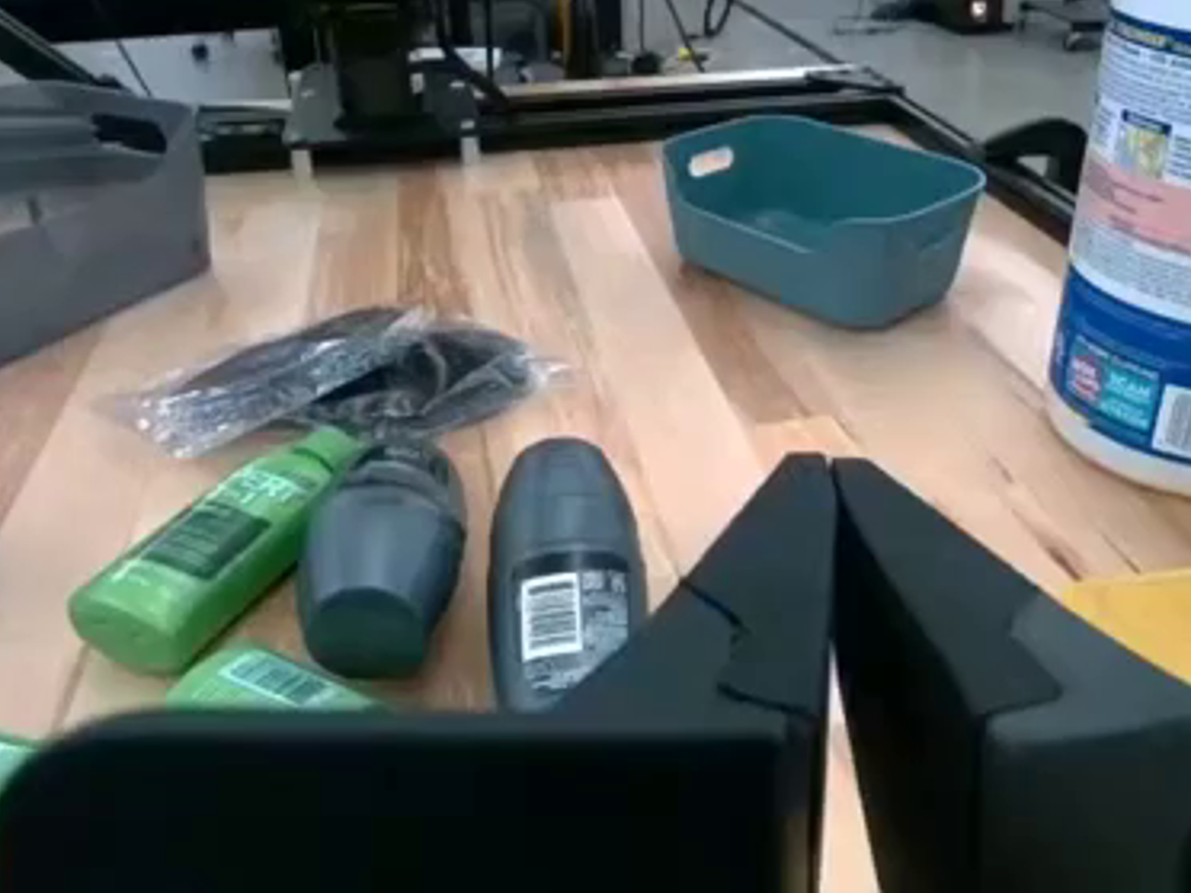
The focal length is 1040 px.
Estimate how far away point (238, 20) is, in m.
1.043
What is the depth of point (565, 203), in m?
0.632
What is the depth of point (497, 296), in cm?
51.8
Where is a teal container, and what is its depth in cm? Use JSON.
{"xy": [846, 248], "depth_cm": 46.3}
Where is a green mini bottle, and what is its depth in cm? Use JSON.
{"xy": [164, 600], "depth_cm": 28.9}
